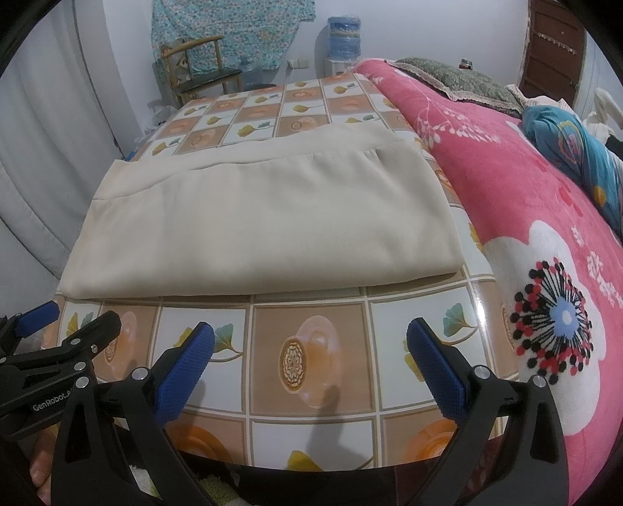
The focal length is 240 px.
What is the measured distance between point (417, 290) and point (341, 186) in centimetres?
12.4

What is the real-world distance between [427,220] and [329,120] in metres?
0.305

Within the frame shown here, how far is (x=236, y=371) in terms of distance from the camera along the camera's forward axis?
170 millimetres

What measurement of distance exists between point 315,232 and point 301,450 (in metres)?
0.175

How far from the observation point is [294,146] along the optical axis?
0.273 meters

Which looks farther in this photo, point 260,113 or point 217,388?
point 260,113

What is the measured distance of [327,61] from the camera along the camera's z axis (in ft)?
4.609

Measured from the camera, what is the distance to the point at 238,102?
510 mm

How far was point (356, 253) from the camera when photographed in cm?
18.9

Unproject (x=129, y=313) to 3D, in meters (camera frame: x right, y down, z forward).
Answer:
(-0.191, 0.059, 0.199)

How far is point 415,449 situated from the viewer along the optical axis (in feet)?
0.407

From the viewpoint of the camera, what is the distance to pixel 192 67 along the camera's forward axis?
1.291 metres

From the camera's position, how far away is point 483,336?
15.2cm

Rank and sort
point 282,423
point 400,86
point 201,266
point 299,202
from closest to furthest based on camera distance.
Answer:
1. point 282,423
2. point 201,266
3. point 299,202
4. point 400,86

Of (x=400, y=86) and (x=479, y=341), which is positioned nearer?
(x=479, y=341)

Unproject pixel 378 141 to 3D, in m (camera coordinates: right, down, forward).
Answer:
(0.087, -0.146, 0.266)

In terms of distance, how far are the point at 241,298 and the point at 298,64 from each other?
2065mm
